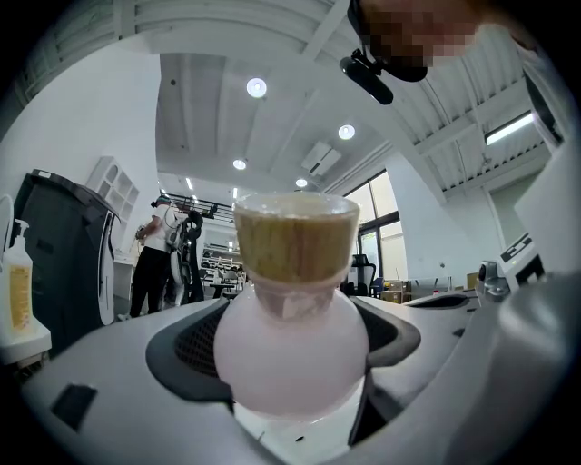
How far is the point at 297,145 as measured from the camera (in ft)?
16.432

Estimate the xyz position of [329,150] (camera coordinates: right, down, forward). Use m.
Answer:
(1.427, -3.029, 4.463)

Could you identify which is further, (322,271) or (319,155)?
(319,155)

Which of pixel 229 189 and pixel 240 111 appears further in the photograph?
pixel 229 189

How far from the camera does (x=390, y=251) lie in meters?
3.728

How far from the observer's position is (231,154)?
17.879 feet

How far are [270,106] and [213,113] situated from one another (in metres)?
2.075

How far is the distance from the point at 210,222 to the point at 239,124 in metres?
3.974

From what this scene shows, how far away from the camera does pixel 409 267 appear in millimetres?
2765

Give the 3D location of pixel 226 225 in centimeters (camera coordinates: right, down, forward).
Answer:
(-263.5, -32.0, 542.2)

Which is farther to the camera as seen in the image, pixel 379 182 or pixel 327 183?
pixel 327 183

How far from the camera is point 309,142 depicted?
4.788m

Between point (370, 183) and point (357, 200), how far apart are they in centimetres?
83.9

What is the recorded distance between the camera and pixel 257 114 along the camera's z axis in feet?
12.791

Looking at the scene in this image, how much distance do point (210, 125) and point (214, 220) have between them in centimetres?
380.0

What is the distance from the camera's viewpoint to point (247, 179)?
615.9 cm

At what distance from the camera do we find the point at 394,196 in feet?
12.418

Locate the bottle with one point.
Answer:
(291, 355)
